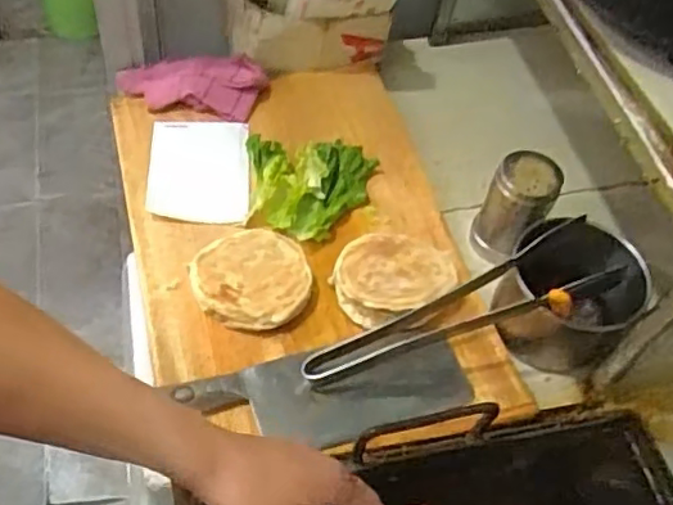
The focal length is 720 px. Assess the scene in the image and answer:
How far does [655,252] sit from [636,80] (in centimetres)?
31.1

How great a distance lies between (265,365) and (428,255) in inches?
8.26

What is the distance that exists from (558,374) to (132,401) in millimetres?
458

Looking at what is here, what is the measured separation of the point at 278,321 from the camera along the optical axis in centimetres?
67.8

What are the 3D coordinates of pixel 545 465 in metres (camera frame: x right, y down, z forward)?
(0.179, 0.186, 0.648)

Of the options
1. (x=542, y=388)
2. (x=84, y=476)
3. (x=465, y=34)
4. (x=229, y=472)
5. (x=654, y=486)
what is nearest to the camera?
(x=229, y=472)

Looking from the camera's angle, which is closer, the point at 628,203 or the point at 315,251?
the point at 315,251

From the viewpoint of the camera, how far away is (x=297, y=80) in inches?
35.68

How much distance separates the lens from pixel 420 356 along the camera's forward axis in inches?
27.06

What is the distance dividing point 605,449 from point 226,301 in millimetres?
364

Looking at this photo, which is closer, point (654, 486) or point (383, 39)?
point (654, 486)

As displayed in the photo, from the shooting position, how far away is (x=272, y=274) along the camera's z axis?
2.322ft

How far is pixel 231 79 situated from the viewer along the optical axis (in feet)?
2.801

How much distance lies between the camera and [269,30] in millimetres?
859

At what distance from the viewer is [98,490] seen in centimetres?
135.3

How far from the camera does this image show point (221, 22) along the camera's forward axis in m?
0.866

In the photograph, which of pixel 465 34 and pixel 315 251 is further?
pixel 465 34

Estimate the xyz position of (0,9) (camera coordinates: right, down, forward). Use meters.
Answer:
(-1.037, -0.751, 2.159)

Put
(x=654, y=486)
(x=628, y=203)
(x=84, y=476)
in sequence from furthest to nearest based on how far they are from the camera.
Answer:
(x=84, y=476) > (x=628, y=203) > (x=654, y=486)

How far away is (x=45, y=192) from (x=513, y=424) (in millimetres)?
1520

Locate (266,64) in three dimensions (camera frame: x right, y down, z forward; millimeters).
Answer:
(-91, -238, 925)

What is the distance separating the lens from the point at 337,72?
917 millimetres

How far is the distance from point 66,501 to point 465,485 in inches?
38.78
